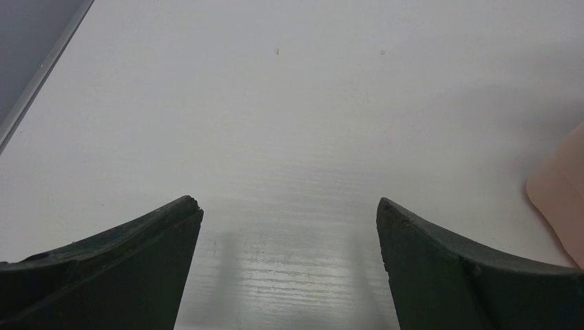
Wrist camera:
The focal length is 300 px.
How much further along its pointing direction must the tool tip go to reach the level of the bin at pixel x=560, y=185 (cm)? About 2.1 cm, forward only.
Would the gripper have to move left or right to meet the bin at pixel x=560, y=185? Right, as far as I can tell.
